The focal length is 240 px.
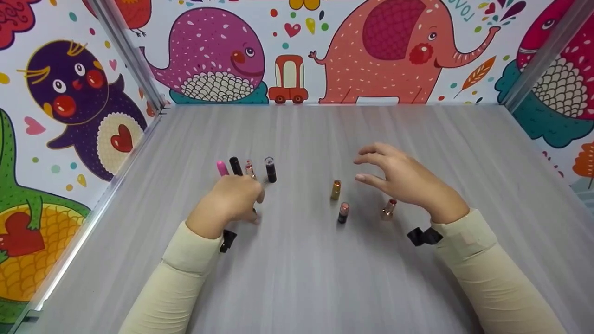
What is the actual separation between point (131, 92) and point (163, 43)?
0.191 meters

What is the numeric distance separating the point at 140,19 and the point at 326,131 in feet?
2.001

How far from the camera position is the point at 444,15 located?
635 mm

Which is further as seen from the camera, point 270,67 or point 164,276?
point 270,67

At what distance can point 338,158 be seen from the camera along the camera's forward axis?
651 mm

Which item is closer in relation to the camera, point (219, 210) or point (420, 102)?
point (219, 210)

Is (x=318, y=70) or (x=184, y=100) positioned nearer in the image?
(x=318, y=70)

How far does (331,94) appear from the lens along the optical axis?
830 mm

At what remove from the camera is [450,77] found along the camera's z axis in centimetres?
76.5

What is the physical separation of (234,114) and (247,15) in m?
0.287

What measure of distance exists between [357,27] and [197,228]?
0.644 metres

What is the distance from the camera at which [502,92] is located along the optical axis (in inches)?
31.21

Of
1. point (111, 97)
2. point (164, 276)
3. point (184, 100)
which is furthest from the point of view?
point (184, 100)

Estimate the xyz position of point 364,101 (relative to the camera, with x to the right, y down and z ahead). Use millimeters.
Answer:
(233, -213, 840)

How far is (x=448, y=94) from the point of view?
2.647ft

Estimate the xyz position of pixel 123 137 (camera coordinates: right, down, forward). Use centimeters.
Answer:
(-53.1, -7.8, 73.6)

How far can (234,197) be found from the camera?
1.268 ft

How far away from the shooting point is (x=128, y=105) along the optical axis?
0.752 metres

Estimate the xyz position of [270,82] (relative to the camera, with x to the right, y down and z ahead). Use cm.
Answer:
(-8.8, -26.5, 80.1)

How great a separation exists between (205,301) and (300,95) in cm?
65.1

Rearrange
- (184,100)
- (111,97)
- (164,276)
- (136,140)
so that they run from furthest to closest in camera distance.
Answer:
(184,100) > (136,140) > (111,97) > (164,276)

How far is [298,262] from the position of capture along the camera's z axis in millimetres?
482

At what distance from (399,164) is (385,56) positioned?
45.3 centimetres
